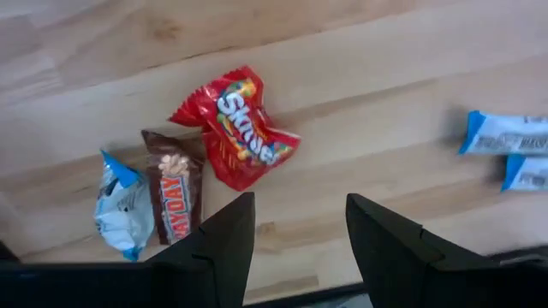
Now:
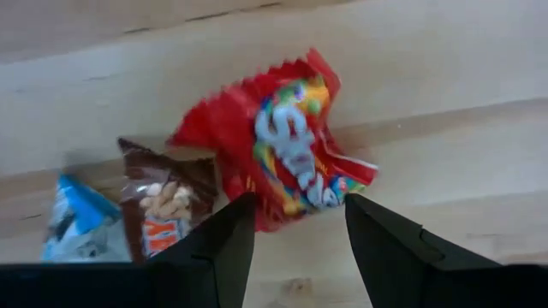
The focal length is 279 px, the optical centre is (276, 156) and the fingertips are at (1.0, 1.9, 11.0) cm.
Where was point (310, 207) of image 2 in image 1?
[254, 155]
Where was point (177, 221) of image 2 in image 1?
[181, 177]
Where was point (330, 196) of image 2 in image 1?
[267, 150]
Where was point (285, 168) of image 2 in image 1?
[235, 128]
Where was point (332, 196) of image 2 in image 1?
[268, 151]
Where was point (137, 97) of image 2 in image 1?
[152, 104]
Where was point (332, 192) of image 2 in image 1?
[269, 149]
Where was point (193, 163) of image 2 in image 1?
[188, 142]
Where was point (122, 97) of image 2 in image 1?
[143, 104]
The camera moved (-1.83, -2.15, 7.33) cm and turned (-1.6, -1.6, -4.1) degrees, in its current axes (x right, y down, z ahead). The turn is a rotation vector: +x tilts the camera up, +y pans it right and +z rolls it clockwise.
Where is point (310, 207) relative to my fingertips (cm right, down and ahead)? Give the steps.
Same point in image 1: (254, 155)
Lens distortion: small
Without the rotation = (254, 155) rotated by (1.6, 1.6, 4.1) degrees = (262, 146)
Disparity in y = 146 - 207 = -61 px
Pixels from centre = 146 - 156 = -10 px
Depth = (focal length * move down - pixels from centre * move ahead) / disparity = (279 * (-2.15) - (-10) * 7.33) / (-61) = (-599.85 - (-73.3)) / (-61) = -526.55 / (-61) = 8.6 cm
Right of the camera = (x - centre x) * depth / focal length = (310 - 276) * 8.6 / 279 = 1.0 cm
Down from the camera = (y - centre y) * depth / focal length = (207 - 156) * 8.6 / 279 = 1.6 cm
From the fingertips = (right, down, depth) - fingertips = (1.0, 1.6, 8.6) - (1.0, 1.9, 11.0) = (0.0, -0.3, -2.4) cm
If I closed now, would that point be between the fingertips? maybe
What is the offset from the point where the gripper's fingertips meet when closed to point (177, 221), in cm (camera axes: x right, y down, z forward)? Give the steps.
Same point in image 1: (181, 177)
Lens distortion: small
Without the rotation = (181, 177) rotated by (1.6, 1.6, 4.1) degrees = (189, 163)
Disparity in y = 163 - 221 = -58 px
Pixels from centre = 163 - 156 = 7 px
Depth = (focal length * move down - pixels from centre * move ahead) / disparity = (279 * (-2.15) - 7 * 7.33) / (-58) = (-599.85 - 51.31) / (-58) = -651.16 / (-58) = 11.2 cm
Right of the camera = (x - centre x) * depth / focal length = (177 - 276) * 11.2 / 279 = -4.0 cm
Down from the camera = (y - centre y) * depth / focal length = (221 - 156) * 11.2 / 279 = 2.6 cm
From the fingertips = (right, down, depth) - fingertips = (-4.0, 2.6, 11.2) - (1.0, 1.9, 11.0) = (-5.0, 0.7, 0.2) cm
If I closed now, would that point be between the fingertips? no
